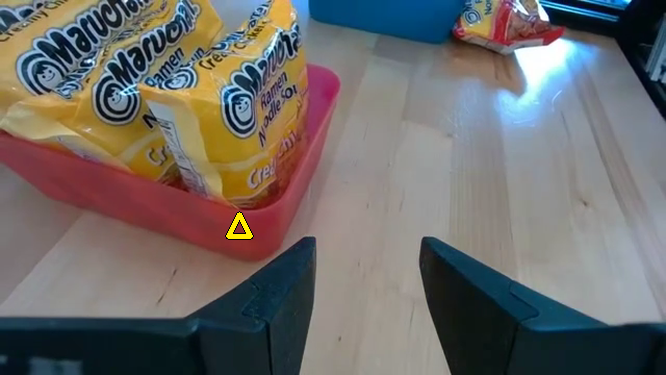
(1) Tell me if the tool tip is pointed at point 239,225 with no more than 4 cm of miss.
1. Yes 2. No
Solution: 2.
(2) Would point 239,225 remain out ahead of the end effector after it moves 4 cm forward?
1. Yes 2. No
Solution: 1.
